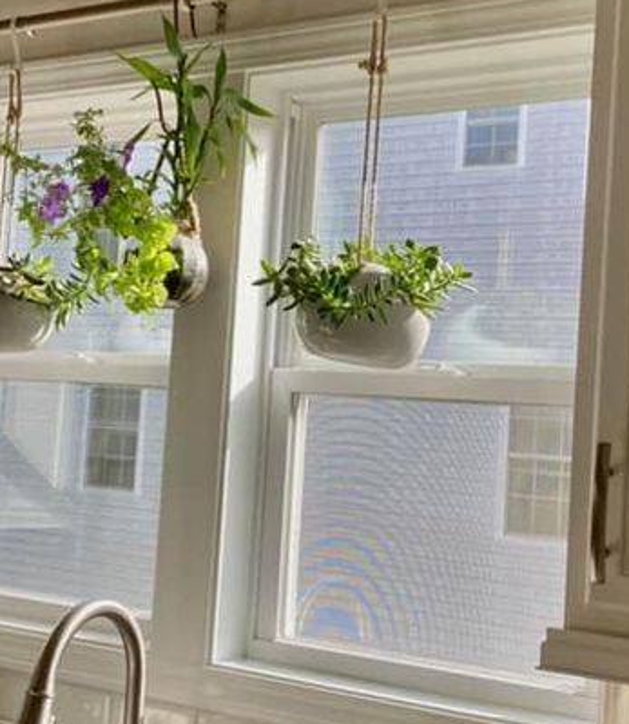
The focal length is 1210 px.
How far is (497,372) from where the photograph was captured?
176cm

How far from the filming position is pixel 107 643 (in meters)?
1.90

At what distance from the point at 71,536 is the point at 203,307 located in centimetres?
52

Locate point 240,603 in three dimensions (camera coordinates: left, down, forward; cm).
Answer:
(11, 37, 185)

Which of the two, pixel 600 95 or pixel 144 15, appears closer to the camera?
pixel 600 95

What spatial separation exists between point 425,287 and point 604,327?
0.41 meters

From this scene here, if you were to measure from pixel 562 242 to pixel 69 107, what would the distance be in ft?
3.00

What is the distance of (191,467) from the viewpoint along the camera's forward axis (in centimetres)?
185

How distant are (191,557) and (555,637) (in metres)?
0.76

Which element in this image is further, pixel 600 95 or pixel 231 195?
pixel 231 195

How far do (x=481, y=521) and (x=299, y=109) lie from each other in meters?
0.71

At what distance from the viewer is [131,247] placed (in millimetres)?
1801

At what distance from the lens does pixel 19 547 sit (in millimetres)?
2167

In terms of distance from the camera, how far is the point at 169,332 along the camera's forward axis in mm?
2077

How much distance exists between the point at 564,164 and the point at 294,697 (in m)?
0.84

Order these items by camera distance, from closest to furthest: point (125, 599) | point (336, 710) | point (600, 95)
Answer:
point (600, 95) → point (336, 710) → point (125, 599)

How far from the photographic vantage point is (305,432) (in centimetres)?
190

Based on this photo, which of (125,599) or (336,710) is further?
(125,599)

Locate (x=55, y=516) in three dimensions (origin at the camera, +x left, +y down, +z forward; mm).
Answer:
(464, 275, 2131)

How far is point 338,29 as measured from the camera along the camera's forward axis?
1814mm

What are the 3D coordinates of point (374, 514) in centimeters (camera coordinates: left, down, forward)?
(-9, 23, 182)

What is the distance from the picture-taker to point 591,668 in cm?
117

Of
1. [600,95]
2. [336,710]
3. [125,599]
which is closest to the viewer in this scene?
[600,95]
